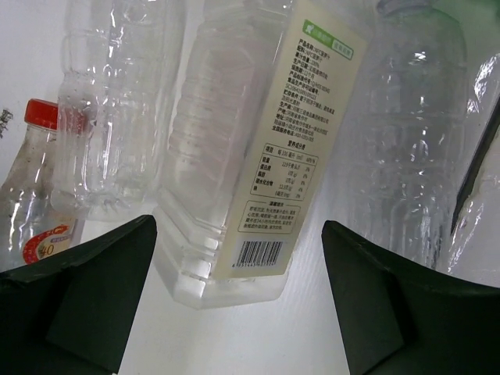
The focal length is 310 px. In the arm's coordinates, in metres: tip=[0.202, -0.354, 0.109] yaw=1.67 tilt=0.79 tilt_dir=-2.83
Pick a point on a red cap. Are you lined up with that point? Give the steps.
Red cap: at (41, 111)
Spot straight below the gripper: (242, 220)
Offset right in the image: about -0.170 m
Offset up in the image: about 0.066 m
Image right, in the arm's axes = (cos(yaw), sin(yaw)) = (cos(1.67), sin(1.67)) = (-0.099, 0.995)
Image up, in the arm's axes = (-sin(yaw), cos(yaw)) = (-0.995, -0.099)
Move = offset right * image right + offset up * image up = -0.170 * (-0.099, 0.995) + 0.066 * (-0.995, -0.099) = (-0.049, -0.176) m
Goal = tip + move = (0.202, -0.354) + (-0.049, -0.176) = (0.153, -0.530) m
Distance to move = sqrt((-0.049)^2 + (-0.176)^2) = 0.183 m
Lined up (within 0.02 m)? 0.183 >= 0.02, so no
